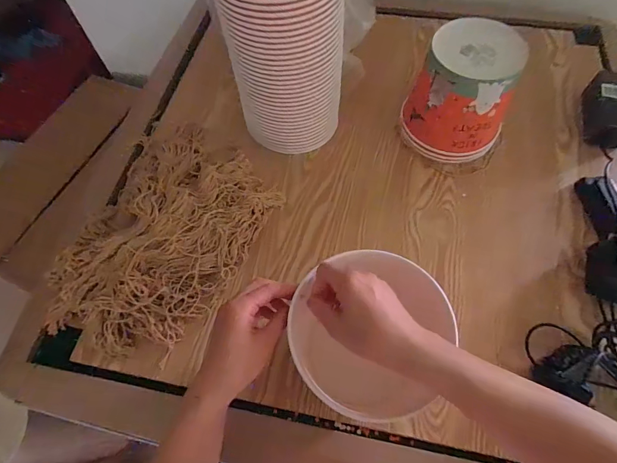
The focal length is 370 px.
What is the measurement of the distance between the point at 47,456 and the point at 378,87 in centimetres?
88.4

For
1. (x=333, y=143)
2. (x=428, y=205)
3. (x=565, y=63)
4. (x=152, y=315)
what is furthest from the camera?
(x=565, y=63)

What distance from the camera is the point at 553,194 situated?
1.901 ft

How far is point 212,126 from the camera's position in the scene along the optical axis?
0.655 m

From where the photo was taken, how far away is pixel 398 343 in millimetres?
305

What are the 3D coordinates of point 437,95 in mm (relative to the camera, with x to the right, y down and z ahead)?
(187, -198, 532)

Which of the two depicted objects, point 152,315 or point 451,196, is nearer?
point 152,315

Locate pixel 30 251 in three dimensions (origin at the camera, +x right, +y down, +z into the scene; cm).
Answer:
(-71.9, 5.2, 94.6)

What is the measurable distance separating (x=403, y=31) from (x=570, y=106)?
0.349 m

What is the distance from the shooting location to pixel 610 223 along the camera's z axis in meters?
0.521

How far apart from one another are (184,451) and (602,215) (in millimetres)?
617

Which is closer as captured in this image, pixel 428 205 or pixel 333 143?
pixel 428 205

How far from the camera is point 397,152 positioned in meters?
0.619

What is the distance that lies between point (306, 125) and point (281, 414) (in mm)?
430

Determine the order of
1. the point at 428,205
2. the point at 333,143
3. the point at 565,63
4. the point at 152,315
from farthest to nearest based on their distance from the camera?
1. the point at 565,63
2. the point at 333,143
3. the point at 428,205
4. the point at 152,315

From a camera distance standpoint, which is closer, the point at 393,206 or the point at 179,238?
the point at 179,238

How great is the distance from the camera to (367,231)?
21.89 inches

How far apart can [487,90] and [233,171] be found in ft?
1.250

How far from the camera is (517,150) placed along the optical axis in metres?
0.623

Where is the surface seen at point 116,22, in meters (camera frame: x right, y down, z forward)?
(-0.594, -0.648, 1.133)

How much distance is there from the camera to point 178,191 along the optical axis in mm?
529

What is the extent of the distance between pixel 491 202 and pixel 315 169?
0.284m

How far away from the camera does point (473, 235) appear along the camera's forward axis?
1.794ft
